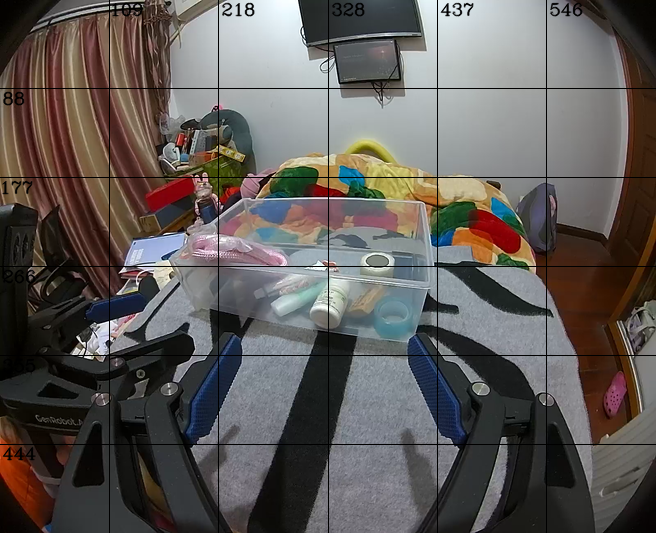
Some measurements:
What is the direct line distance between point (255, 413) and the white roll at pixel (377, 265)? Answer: They're about 19.2 centimeters apart.
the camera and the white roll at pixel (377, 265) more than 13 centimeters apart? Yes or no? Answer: Yes
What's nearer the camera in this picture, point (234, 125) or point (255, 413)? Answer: Looks like point (255, 413).
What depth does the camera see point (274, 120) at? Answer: 158.2 centimeters from the camera.
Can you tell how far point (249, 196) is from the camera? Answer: Approximately 102.0 centimeters.
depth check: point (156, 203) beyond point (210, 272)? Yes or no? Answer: Yes
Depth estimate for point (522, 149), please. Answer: Point (522, 149) sits about 113.7 centimeters away.
